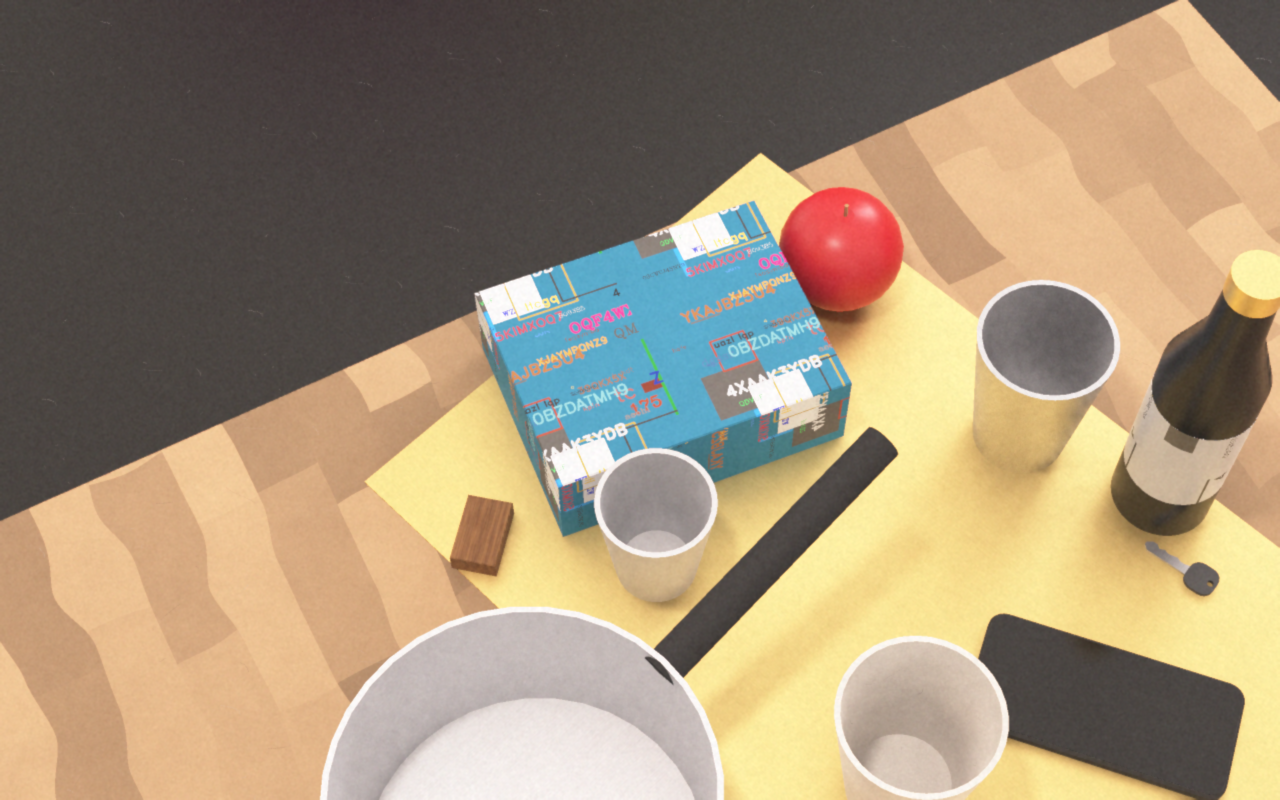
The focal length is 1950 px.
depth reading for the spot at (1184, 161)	131 centimeters.
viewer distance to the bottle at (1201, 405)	104 centimeters.
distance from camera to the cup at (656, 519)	115 centimeters.
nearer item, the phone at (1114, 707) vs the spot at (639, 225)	The phone at (1114, 707).
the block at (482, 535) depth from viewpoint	115 centimeters.
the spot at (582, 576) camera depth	115 centimeters.
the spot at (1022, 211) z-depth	129 centimeters.
